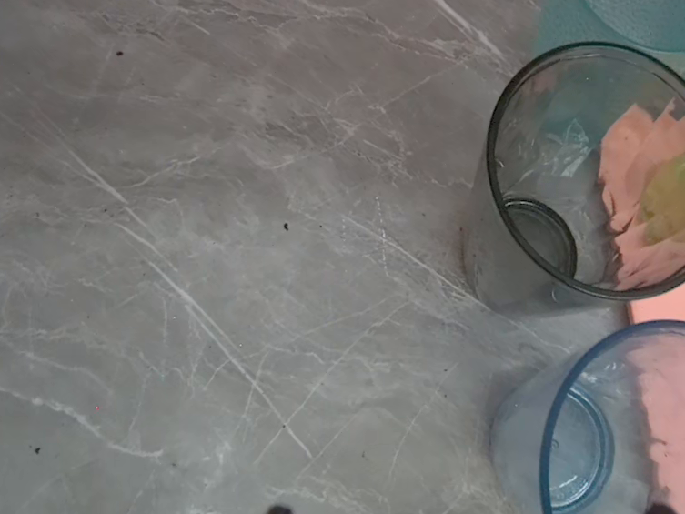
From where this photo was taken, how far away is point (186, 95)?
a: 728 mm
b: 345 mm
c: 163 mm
b: 345 mm
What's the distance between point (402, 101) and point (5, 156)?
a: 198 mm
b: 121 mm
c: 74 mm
a: 198 mm
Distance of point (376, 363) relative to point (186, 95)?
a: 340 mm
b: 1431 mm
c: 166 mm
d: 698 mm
c: 166 mm
